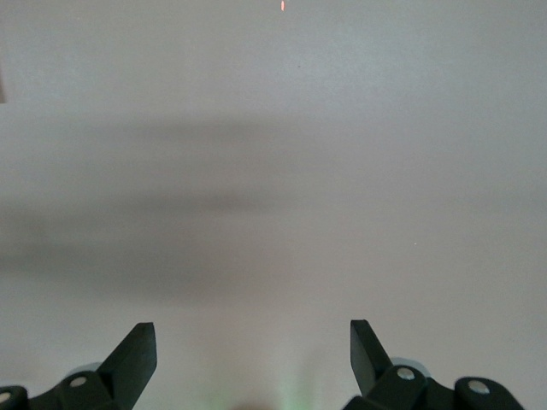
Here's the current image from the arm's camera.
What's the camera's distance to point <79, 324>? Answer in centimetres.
61.7 cm
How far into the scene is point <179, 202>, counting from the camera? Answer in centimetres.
53.7 cm
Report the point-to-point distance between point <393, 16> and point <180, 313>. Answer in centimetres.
58.6 cm
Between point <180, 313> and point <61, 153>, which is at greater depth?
point <180, 313>
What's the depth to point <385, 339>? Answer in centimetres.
61.4 cm
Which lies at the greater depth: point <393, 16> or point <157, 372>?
point <157, 372>
